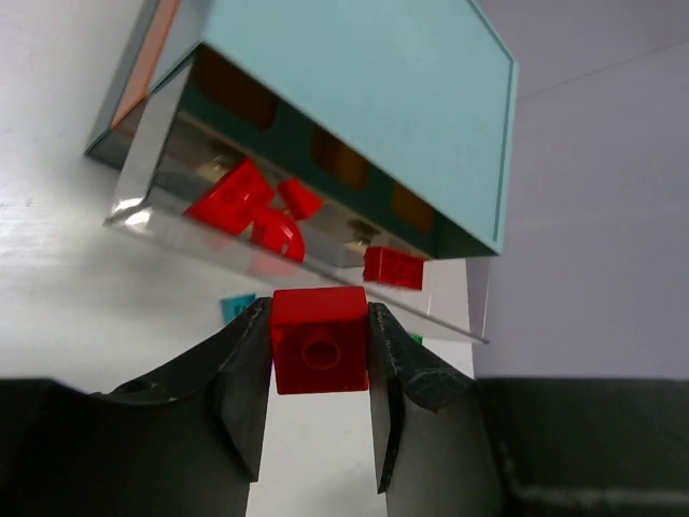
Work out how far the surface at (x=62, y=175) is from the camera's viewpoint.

around 36.4 cm

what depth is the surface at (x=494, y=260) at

around 84.4 cm

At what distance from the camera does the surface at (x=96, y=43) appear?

around 39.1 cm

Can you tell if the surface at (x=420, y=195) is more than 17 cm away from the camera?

yep

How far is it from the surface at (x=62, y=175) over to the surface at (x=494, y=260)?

around 73.7 cm

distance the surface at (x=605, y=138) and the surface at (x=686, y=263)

around 23.6 cm

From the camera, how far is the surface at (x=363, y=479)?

around 58.9 cm

